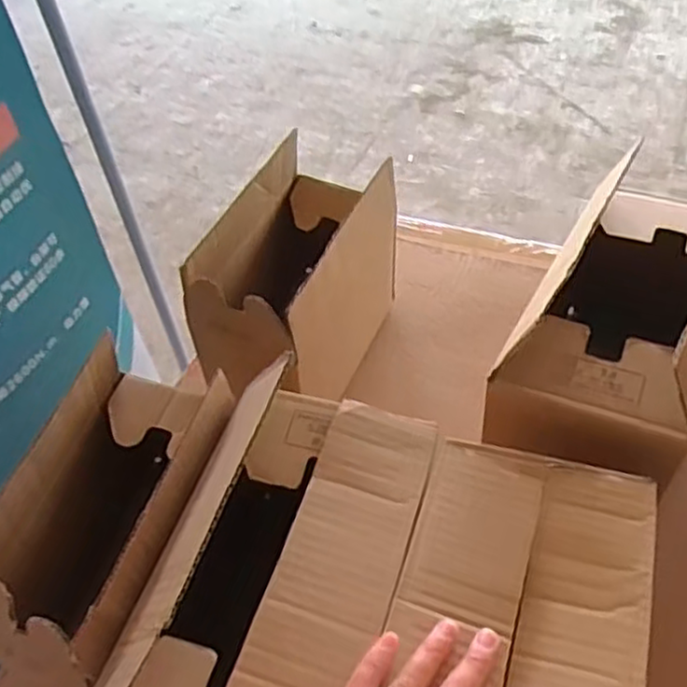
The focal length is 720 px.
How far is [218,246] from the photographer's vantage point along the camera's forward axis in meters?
0.568

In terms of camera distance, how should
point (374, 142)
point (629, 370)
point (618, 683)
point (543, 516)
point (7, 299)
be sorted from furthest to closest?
1. point (374, 142)
2. point (7, 299)
3. point (629, 370)
4. point (543, 516)
5. point (618, 683)

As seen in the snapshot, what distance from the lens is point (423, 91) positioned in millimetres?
2482

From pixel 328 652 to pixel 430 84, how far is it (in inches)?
94.71

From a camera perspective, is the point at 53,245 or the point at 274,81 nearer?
the point at 53,245

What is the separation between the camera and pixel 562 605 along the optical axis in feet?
1.293

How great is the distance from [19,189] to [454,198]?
1.490 m

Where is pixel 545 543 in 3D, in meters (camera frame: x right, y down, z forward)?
(0.116, 0.115, 0.414)

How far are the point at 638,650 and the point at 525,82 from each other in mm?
2422

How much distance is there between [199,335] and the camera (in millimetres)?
577

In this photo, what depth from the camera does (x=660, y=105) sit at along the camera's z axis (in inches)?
93.23

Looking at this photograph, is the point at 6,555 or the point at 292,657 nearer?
the point at 292,657

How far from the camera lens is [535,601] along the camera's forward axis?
398 mm

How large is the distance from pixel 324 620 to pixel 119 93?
2.505m

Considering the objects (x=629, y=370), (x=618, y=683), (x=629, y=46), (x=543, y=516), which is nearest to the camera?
(x=618, y=683)

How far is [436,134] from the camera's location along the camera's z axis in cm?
228.4

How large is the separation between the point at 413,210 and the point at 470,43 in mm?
991

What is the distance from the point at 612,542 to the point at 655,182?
6.300 ft

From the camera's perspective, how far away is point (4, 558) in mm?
436

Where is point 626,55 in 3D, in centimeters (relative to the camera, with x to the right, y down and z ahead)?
(101.1, -102.7, 257.2)

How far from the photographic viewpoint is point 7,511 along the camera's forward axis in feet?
1.401

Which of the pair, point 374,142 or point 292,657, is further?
point 374,142

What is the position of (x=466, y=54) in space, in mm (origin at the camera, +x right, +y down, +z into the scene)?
(447, -1052, 2626)
